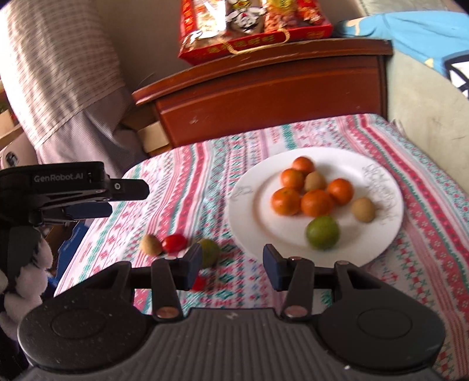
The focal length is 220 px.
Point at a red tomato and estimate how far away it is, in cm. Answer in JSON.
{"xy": [174, 243], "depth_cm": 24.1}
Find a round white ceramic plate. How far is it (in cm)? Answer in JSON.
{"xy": [378, 243], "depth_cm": 16.2}
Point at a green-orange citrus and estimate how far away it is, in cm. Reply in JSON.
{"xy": [210, 252], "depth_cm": 21.0}
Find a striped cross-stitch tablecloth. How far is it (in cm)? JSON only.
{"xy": [188, 188], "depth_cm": 34.6}
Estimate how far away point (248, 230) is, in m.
0.225
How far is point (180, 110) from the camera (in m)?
0.383
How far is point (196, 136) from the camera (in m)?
0.414
